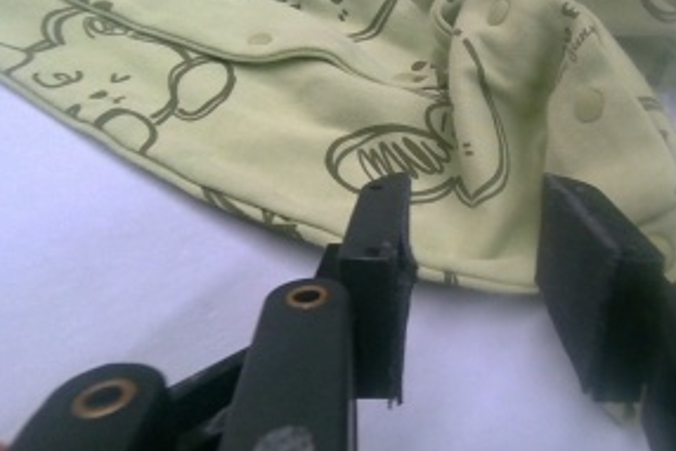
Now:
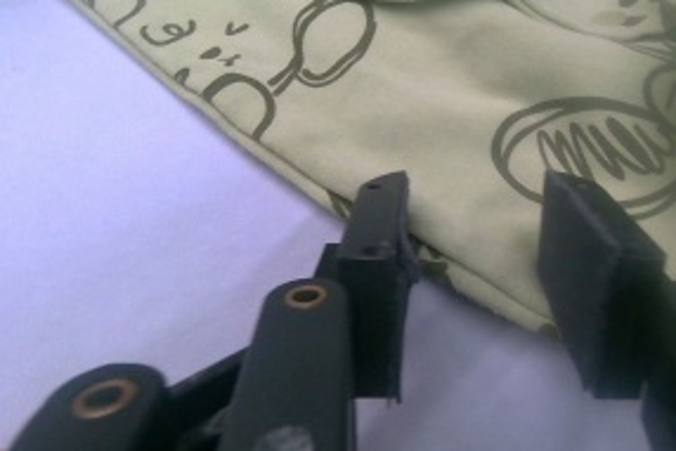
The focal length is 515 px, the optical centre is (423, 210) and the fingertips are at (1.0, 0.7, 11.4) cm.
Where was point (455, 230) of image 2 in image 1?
[300, 211]
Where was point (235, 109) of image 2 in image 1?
[123, 133]
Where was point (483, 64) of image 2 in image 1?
[317, 105]
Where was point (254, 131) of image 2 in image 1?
[140, 148]
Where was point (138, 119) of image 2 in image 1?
[31, 144]
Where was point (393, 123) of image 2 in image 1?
[252, 145]
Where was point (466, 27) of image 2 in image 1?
[304, 80]
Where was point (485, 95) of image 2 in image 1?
[319, 126]
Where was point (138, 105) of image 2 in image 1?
[30, 133]
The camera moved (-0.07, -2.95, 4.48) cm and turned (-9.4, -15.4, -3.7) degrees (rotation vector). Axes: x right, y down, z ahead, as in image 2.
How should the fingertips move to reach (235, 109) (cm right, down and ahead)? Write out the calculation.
Same point in image 1: (123, 133)
Lens distortion: small
With the camera's turn undone = (123, 133) rotated by (9.4, 15.4, 3.7) degrees = (287, 43)
Disparity in y = 43 - 109 = -66 px
Pixels from centre = 43 - 210 = -167 px
Depth = (focal length * move down - pixels from centre * move ahead) / disparity = (515 * (-2.95) - (-167) * 4.48) / (-66) = (-1519.25 - (-748.16)) / (-66) = -771.09 / (-66) = 11.7 cm
Right of the camera = (x - centre x) * depth / focal length = (235 - 423) * 11.7 / 515 = -4.3 cm
Down from the camera = (y - centre y) * depth / focal length = (109 - 210) * 11.7 / 515 = -2.3 cm
Offset = (right, down, depth) - fingertips = (-4.3, -2.3, 11.7) - (1.0, 0.7, 11.4) = (-5.3, -3.0, 0.3) cm
Would closing now pinch that exact spot? no
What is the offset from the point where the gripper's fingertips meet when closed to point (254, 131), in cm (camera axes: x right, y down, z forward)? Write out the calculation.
Same point in image 1: (140, 148)
Lens distortion: small
With the camera's turn undone = (140, 148) rotated by (9.4, 15.4, 3.7) degrees = (301, 57)
Disparity in y = 57 - 131 = -74 px
Pixels from centre = 57 - 210 = -153 px
Depth = (focal length * move down - pixels from centre * move ahead) / disparity = (515 * (-2.95) - (-153) * 4.48) / (-74) = (-1519.25 - (-685.44)) / (-74) = -833.81 / (-74) = 11.3 cm
Right of the camera = (x - centre x) * depth / focal length = (254 - 423) * 11.3 / 515 = -3.7 cm
Down from the camera = (y - centre y) * depth / focal length = (131 - 210) * 11.3 / 515 = -1.7 cm
Offset = (right, down, depth) - fingertips = (-3.7, -1.7, 11.3) - (1.0, 0.7, 11.4) = (-4.7, -2.4, -0.1) cm
Would closing now pinch that exact spot? no
